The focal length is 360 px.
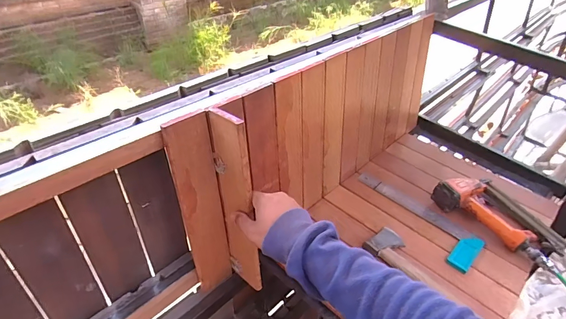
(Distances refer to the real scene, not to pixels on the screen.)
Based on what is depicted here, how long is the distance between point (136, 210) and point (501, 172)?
0.918 meters

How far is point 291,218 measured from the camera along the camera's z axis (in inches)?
18.88

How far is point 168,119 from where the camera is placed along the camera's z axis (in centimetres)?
47.2

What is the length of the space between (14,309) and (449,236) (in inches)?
29.50

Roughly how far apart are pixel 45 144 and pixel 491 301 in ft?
2.450

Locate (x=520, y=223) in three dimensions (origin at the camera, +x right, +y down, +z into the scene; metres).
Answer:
(0.514, 0.138, 0.771)

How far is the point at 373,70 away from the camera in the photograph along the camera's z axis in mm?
792

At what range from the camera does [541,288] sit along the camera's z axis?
64.77 inches

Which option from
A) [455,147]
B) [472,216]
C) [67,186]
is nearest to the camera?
[67,186]

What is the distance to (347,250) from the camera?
45.1cm

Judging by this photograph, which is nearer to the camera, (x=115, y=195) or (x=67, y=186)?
(x=67, y=186)

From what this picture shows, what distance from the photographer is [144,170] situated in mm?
540

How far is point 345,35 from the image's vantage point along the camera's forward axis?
789 mm

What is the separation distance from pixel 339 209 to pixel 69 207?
525 millimetres

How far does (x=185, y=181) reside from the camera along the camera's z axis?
20.04 inches

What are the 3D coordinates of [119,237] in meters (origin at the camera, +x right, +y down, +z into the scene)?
(-0.247, 0.117, 0.539)

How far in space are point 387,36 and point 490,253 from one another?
50.3 centimetres

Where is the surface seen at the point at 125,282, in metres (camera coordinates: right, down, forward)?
(-0.253, 0.196, 0.572)

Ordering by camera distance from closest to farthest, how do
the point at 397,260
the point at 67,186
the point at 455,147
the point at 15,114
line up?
the point at 67,186 < the point at 397,260 < the point at 455,147 < the point at 15,114

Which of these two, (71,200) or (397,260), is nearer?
(71,200)

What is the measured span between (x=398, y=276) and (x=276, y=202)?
18.2 cm

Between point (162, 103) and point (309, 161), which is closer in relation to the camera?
point (162, 103)

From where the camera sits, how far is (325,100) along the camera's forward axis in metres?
0.696
